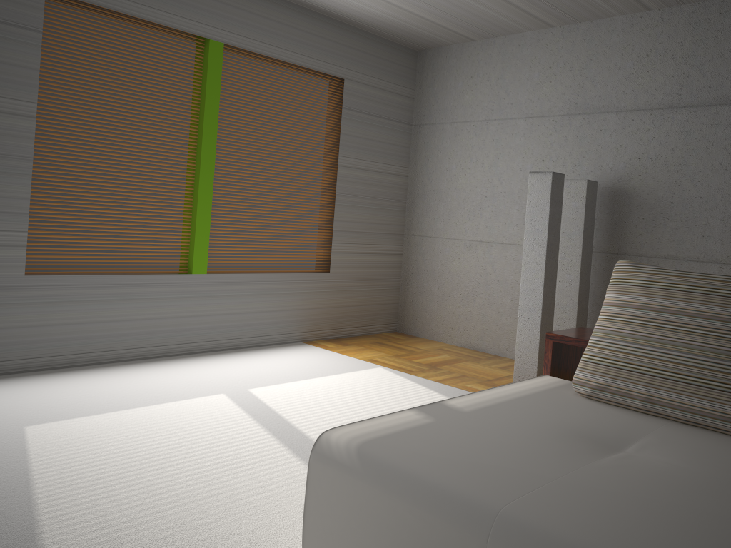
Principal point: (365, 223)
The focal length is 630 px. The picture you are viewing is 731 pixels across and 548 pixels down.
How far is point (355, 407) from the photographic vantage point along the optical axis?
409 centimetres

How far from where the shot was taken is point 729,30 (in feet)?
15.9

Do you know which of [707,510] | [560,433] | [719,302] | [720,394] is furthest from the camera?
[719,302]

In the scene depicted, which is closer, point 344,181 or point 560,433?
point 560,433

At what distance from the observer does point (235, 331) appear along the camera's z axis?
5510mm

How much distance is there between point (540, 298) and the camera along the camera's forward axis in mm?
4802

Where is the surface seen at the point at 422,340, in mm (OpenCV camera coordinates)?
(603, 1230, 6622)

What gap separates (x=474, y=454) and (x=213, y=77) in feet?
13.5

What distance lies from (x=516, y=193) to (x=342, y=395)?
2.79 m

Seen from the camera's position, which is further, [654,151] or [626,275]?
[654,151]

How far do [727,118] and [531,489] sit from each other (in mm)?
4183

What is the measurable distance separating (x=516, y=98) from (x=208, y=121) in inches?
116

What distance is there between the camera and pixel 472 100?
6487 millimetres

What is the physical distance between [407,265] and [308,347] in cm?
165

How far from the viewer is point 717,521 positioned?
1594 millimetres

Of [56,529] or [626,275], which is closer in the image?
[56,529]

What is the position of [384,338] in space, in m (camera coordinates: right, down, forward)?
(0.20, 1.20, 6.58)

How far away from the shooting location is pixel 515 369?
16.1 ft

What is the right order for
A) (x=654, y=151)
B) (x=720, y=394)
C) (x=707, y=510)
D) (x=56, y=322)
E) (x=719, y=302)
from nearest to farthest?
(x=707, y=510) < (x=720, y=394) < (x=719, y=302) < (x=56, y=322) < (x=654, y=151)

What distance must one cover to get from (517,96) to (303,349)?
3154mm

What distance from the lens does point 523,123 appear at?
606cm

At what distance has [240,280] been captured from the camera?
5.52 meters

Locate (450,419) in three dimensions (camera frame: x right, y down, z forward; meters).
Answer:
(0.30, 0.71, 2.27)
